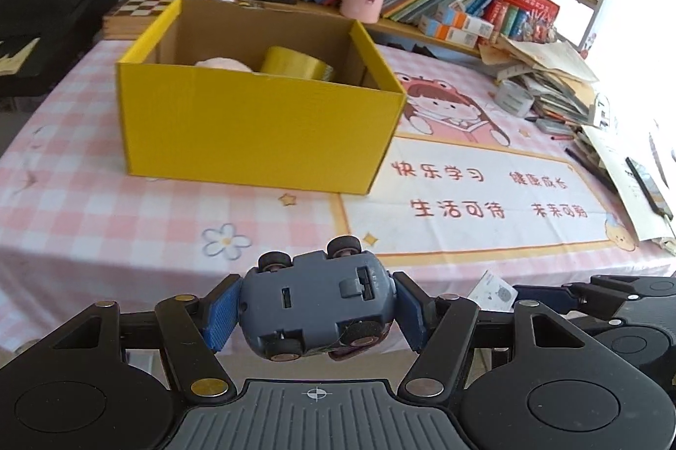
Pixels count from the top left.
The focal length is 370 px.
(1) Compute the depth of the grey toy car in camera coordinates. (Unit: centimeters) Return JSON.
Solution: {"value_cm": 12.1}
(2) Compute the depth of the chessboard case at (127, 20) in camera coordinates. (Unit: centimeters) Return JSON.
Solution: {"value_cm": 50.2}
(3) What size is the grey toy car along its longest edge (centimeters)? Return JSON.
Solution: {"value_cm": 5.6}
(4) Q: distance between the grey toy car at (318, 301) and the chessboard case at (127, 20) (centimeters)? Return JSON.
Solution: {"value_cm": 59.2}
